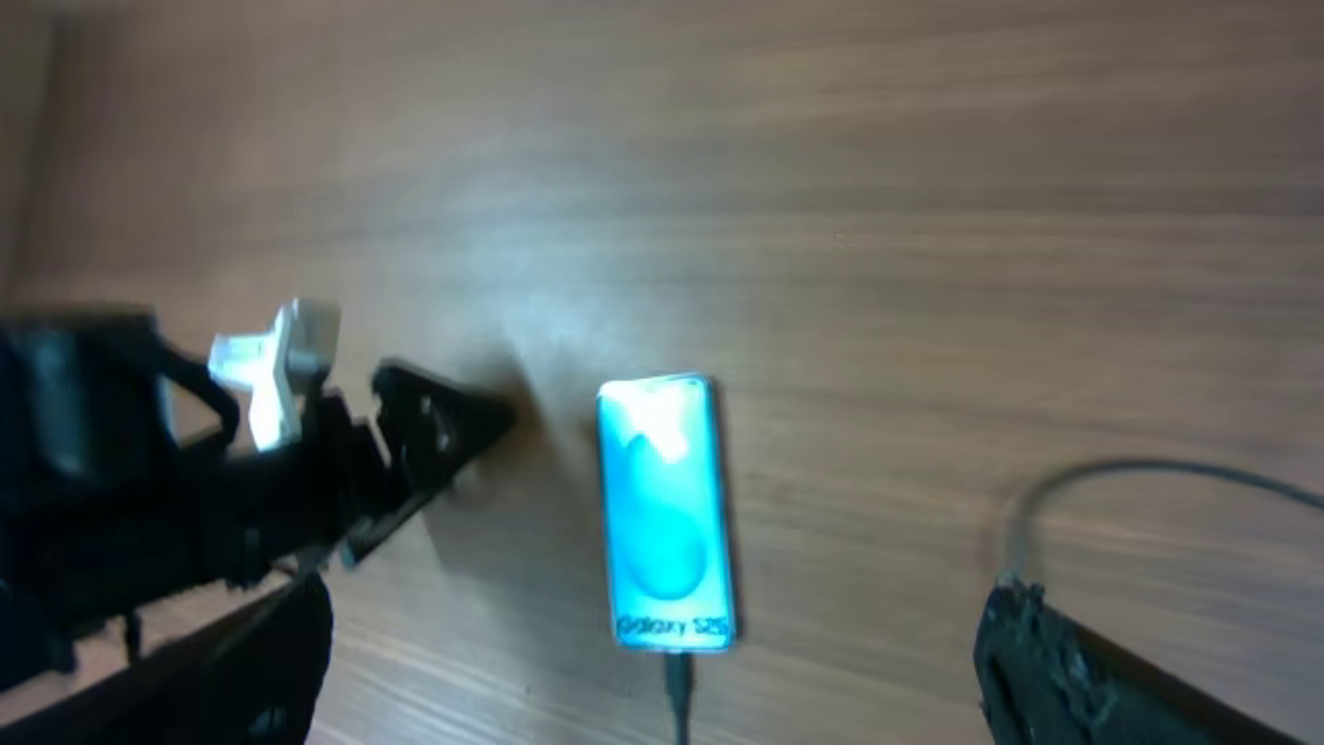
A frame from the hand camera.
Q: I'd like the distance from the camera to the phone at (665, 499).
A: 366mm.
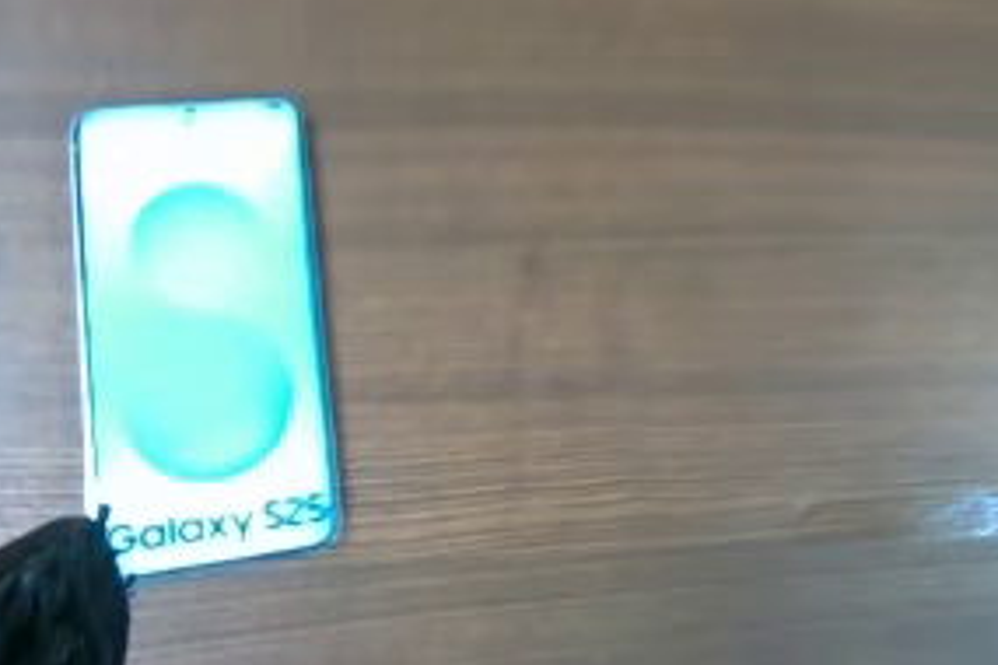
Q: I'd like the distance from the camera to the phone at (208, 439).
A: 355mm.
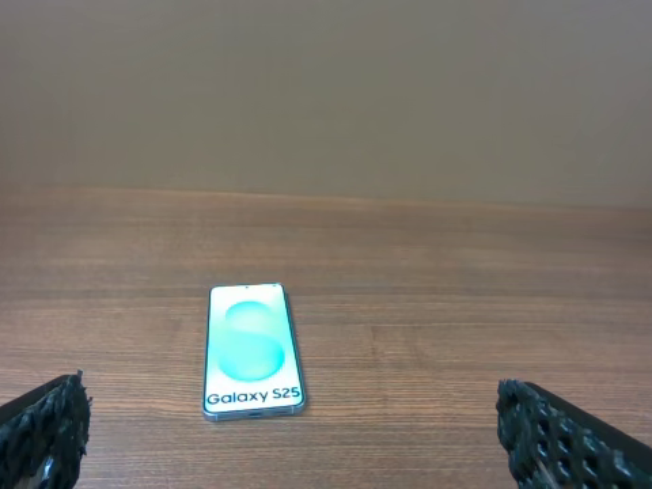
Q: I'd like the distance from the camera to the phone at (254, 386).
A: 310mm.
